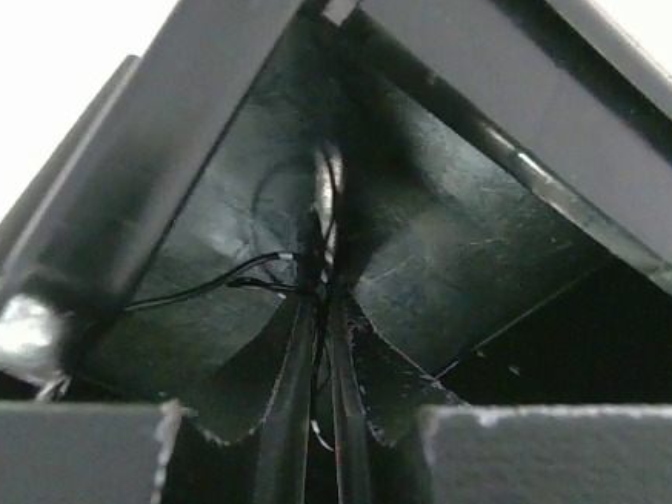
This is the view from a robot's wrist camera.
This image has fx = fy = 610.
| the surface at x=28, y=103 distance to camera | 0.125 m |
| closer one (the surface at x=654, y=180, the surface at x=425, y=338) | the surface at x=654, y=180 |
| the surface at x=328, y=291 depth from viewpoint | 0.148 m |
